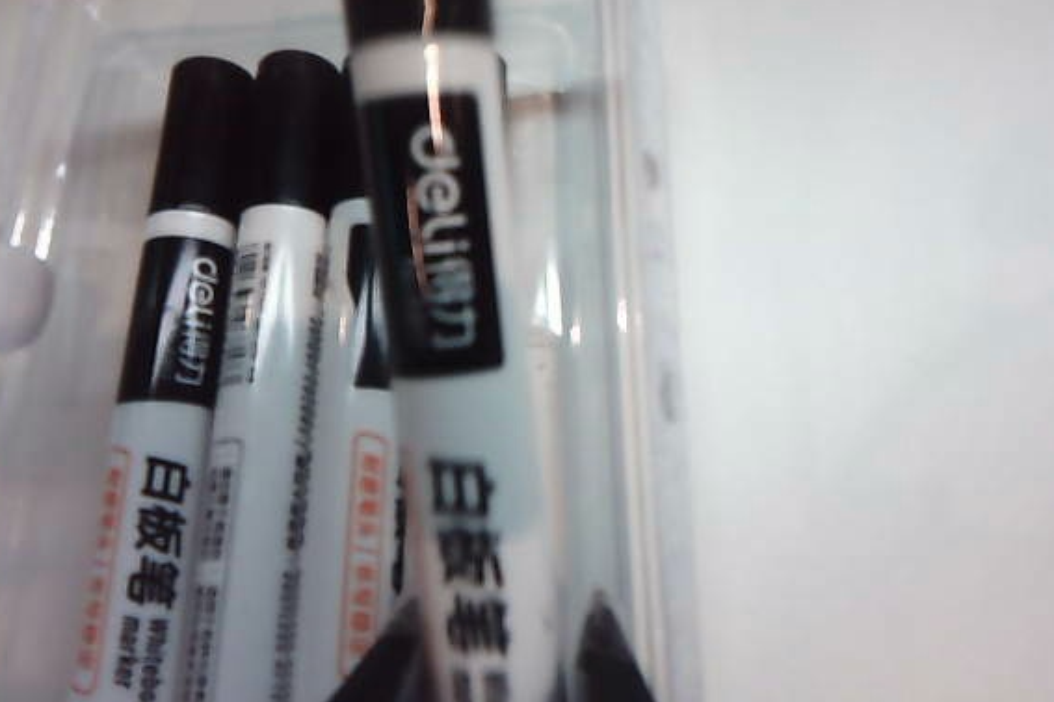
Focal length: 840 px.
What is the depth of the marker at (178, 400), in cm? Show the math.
Physical size: about 1.4 cm
Opposite edges: (119, 392), (213, 406)
Size in the image = sqrt((213 - 119)^2 + (406 - 392)^2) = 95 px
Distance = focal length * physical size / size in the image = 840 * 1.4 / 95 = 12.4 cm
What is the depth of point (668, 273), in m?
0.151
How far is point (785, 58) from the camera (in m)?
0.166
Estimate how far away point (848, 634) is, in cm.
12.9
